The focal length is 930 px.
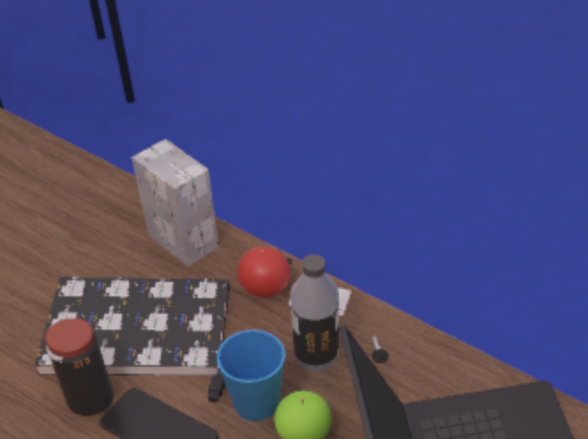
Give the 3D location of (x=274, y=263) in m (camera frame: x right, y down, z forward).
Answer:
(-0.028, 0.066, 1.410)

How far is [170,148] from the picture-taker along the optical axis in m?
1.460

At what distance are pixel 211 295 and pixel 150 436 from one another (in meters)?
0.251

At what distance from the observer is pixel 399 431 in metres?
1.176

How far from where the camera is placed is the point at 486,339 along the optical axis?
2356 millimetres

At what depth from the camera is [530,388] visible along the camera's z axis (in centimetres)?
128.7

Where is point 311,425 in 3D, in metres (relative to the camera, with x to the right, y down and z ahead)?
(0.022, 0.268, 1.204)

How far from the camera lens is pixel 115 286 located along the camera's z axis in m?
1.449

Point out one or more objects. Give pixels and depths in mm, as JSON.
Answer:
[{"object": "jar", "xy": [78, 365], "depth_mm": 1222}, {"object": "book", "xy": [145, 323], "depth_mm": 1393}, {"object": "phone", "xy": [159, 429], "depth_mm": 1270}]

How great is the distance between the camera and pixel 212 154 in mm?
2926

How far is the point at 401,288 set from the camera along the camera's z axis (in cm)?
249.8

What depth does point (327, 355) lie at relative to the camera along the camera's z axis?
4.333ft
